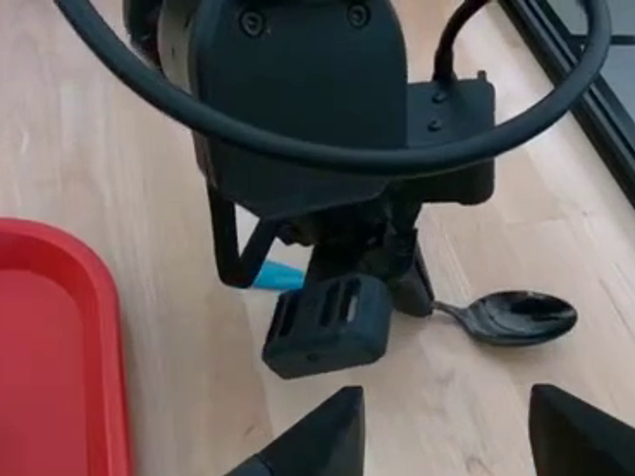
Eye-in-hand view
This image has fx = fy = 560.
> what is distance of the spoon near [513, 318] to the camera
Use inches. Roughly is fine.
Depth: 13 in.
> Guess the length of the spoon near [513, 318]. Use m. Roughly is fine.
It's 0.07 m long.
